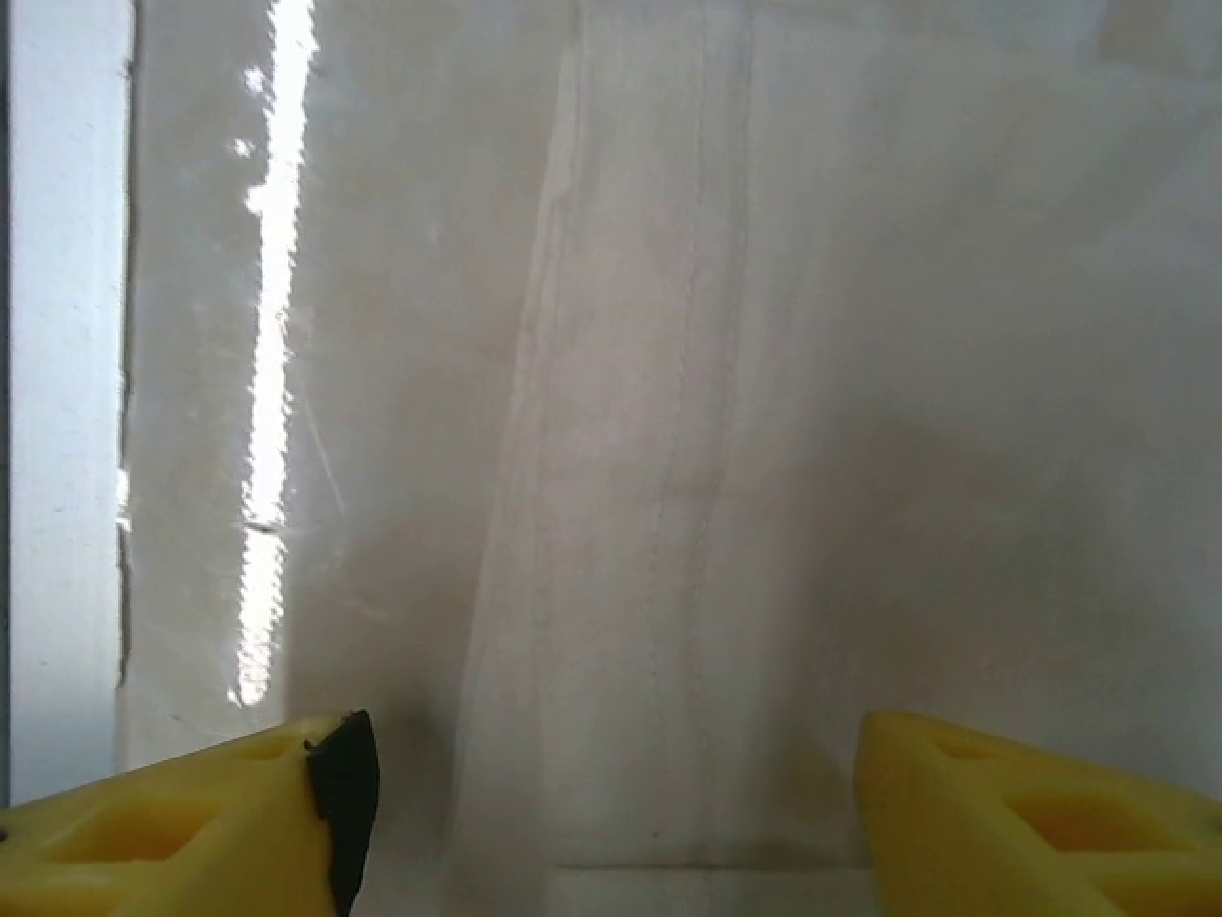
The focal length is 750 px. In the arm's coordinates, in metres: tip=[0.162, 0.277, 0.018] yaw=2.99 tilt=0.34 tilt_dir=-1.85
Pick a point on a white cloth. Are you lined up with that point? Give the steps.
White cloth: pixel (863, 440)
Going straight down, the gripper lands at: (613, 721)
Offset right in the image ≈ 0.033 m
Offset up in the image ≈ 0.037 m
Image right, in the arm's axes = (cos(yaw), sin(yaw)) = (cos(2.99), sin(2.99)) = (-0.989, 0.151)
Image up, in the arm's axes = (-sin(yaw), cos(yaw)) = (-0.151, -0.989)
Move = offset right · image right + offset up · image up = 0.033 · (-0.989, 0.151) + 0.037 · (-0.151, -0.989) = (-0.038, -0.032) m
Goal = tip + move = (0.162, 0.277) + (-0.038, -0.032) = (0.124, 0.245) m
Distance to move = √((-0.038)² + (-0.032)²) = 0.050 m
Lined up (within 0.02 m)? 0.050 ≥ 0.02, so no
